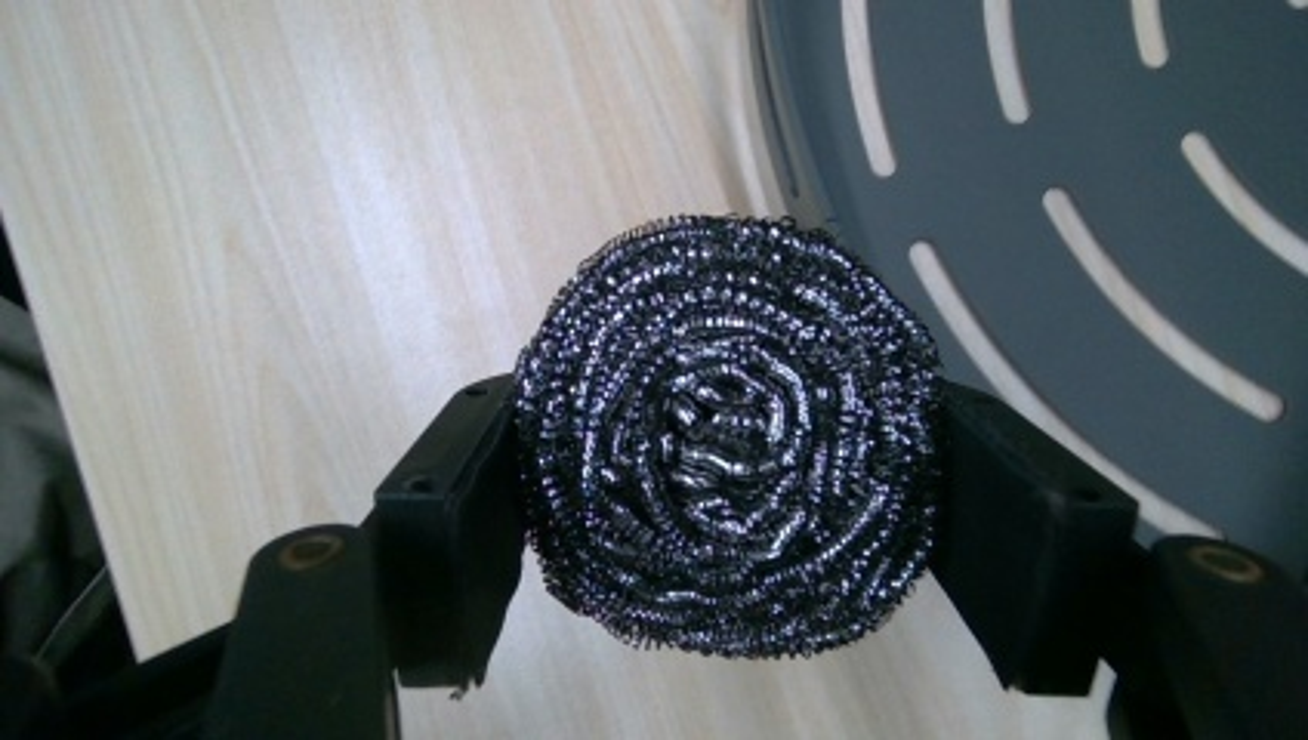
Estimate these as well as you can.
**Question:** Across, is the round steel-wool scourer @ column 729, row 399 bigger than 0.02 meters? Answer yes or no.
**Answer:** Yes

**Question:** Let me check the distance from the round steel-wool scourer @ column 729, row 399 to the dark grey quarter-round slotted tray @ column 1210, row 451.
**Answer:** Around 19.1 centimeters

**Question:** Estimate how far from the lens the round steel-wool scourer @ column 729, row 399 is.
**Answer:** Around 6.9 centimeters

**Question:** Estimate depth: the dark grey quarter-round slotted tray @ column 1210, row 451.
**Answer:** Around 18.7 centimeters

